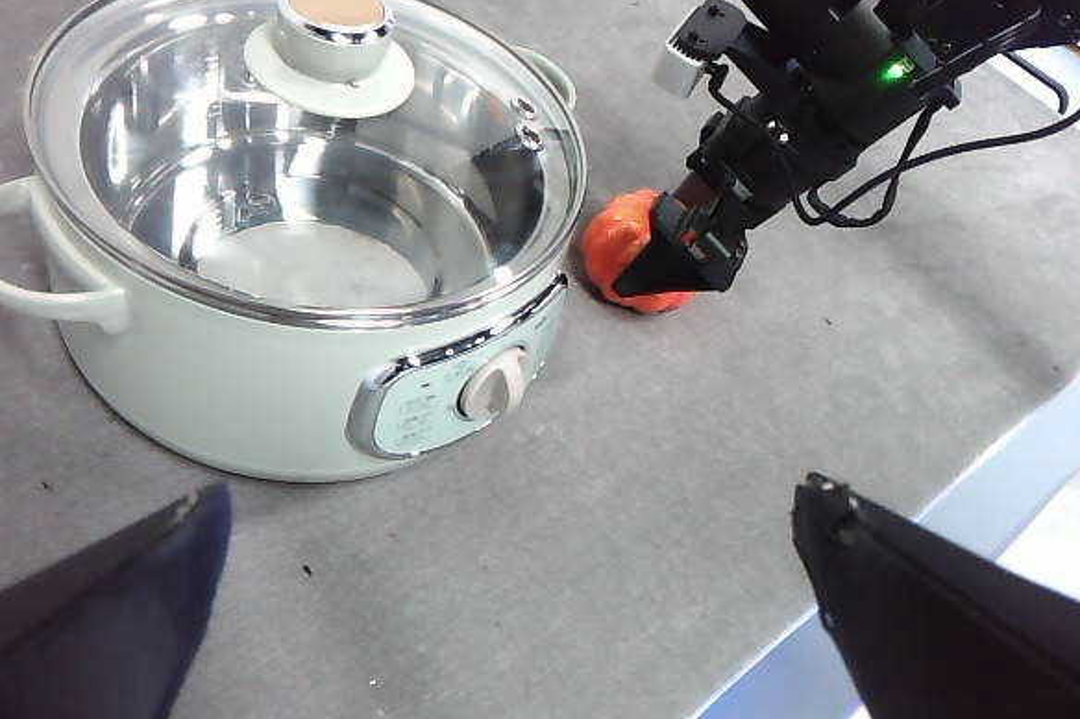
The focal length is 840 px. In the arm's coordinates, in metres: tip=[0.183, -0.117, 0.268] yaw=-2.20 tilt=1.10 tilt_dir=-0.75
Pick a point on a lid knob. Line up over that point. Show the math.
Lid knob: at (333, 21)
Going straight down, the gripper lands: below the picture
Error right in the picture ≈ -0.057 m
Error up in the picture ≈ 0.245 m
Picture right, in the arm's axes = (cos(yaw), sin(yaw)) = (cos(-2.20), sin(-2.20)) = (-0.589, -0.808)
Picture up, in the arm's axes = (-sin(yaw), cos(yaw)) = (0.808, -0.589)
Move = error right · picture right + error up · picture up = -0.057 · (-0.589, -0.808) + 0.245 · (0.808, -0.589) = (0.232, -0.098) m
Goal = tip + move = (0.183, -0.117) + (0.232, -0.098) = (0.415, -0.215) m
Distance to move = √(0.232² + (-0.098)²) = 0.252 m
Lined up before moving (within 0.02 m)? 0.252 ≥ 0.02, so no
